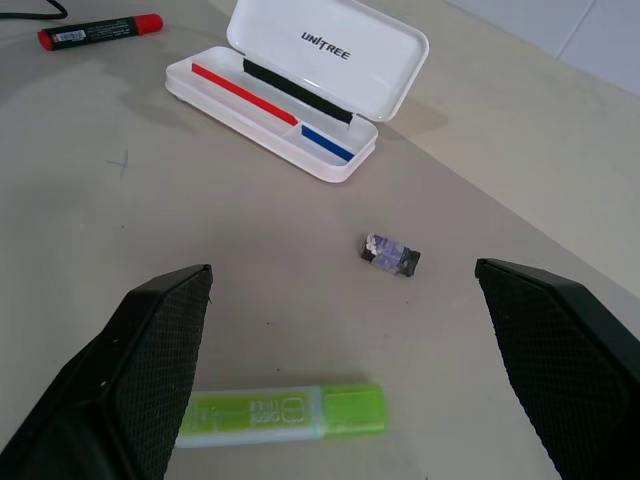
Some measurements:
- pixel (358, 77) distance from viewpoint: 346 mm
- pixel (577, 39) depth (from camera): 553 mm
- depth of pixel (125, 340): 63 mm
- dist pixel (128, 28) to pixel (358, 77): 243 mm
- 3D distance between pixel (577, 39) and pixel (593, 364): 665 mm
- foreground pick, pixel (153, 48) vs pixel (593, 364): Pixel (593, 364)
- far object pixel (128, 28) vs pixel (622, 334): Pixel (128, 28)
